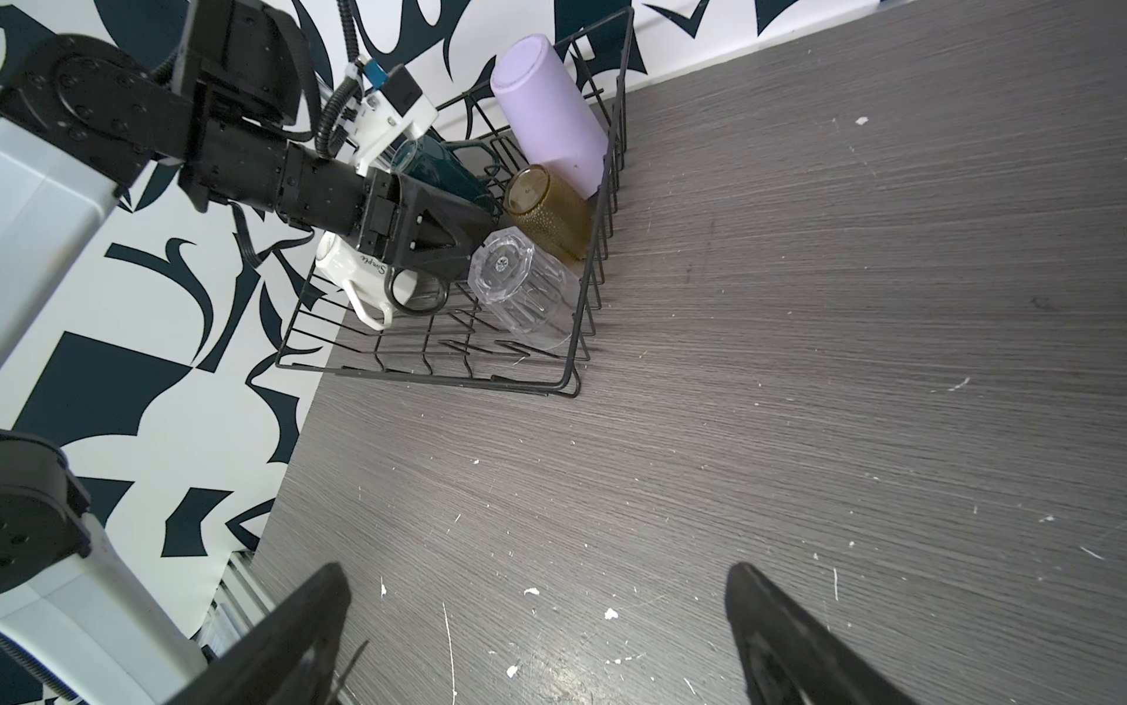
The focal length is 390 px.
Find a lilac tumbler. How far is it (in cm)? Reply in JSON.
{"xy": [553, 123], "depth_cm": 35.7}
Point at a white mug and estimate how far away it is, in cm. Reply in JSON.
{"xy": [358, 272], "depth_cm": 49.9}
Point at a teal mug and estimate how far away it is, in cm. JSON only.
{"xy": [424, 157], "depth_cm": 42.9}
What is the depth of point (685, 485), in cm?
30.7
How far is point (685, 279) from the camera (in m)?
0.362
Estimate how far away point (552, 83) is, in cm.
33.6
